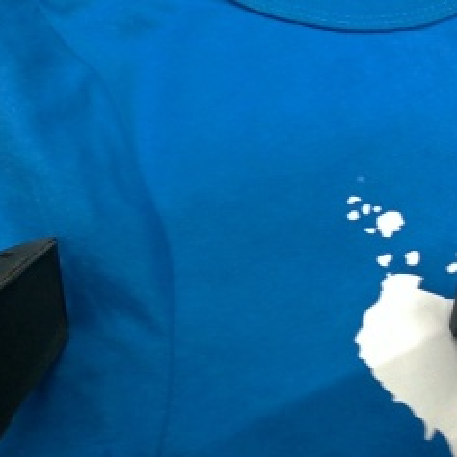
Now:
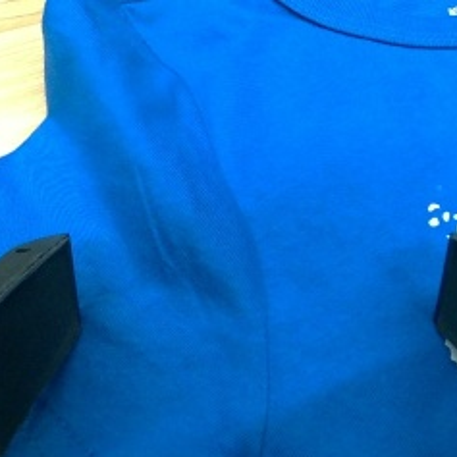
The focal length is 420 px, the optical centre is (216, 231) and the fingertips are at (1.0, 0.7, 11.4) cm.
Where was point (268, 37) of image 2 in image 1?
[195, 23]
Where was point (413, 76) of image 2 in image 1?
[344, 60]
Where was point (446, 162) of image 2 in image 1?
[368, 153]
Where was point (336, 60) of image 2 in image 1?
[266, 45]
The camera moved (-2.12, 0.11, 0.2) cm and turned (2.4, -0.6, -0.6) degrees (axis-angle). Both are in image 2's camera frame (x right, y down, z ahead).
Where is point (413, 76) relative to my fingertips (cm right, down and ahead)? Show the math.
Same point in image 1: (344, 60)
Lens distortion: small
Corrected for the turn = (344, 60) rotated by (-2.4, 0.6, 0.6) degrees = (348, 81)
Shift in x = 348 - 413 = -65 px
Pixels from centre = 348 - 216 = 132 px
Depth = (focal length * move right - pixels from centre * move ahead) / shift = (420 * (-2.12) - 132 * 0.2) / (-65) = (-890.4 - 26.4) / (-65) = -916.8 / (-65) = 14.1 cm
Right of the camera = (x - centre x) * depth / focal length = (413 - 216) * 14.1 / 420 = 6.6 cm
Down from the camera = (y - centre y) * depth / focal length = (76 - 231) * 14.1 / 420 = -5.2 cm
Offset = (right, down, depth) - fingertips = (6.6, -5.2, 14.1) - (1.0, 0.7, 11.4) = (5.6, -5.9, 2.7) cm
Between the fingers? no
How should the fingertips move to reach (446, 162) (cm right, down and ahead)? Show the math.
Same point in image 1: (368, 153)
Lens distortion: small
Corrected for the turn = (368, 153) rotated by (-2.4, 0.6, 0.6) degrees = (373, 172)
Shift in x = 373 - 446 = -73 px
Pixels from centre = 373 - 216 = 157 px
Depth = (focal length * move right - pixels from centre * move ahead) / shift = (420 * (-2.12) - 157 * 0.2) / (-73) = (-890.4 - 31.4) / (-73) = -921.8 / (-73) = 12.6 cm
Right of the camera = (x - centre x) * depth / focal length = (446 - 216) * 12.6 / 420 = 6.9 cm
Down from the camera = (y - centre y) * depth / focal length = (162 - 231) * 12.6 / 420 = -2.1 cm
Offset = (right, down, depth) - fingertips = (6.9, -2.1, 12.6) - (1.0, 0.7, 11.4) = (5.9, -2.8, 1.2) cm
Between the fingers? no
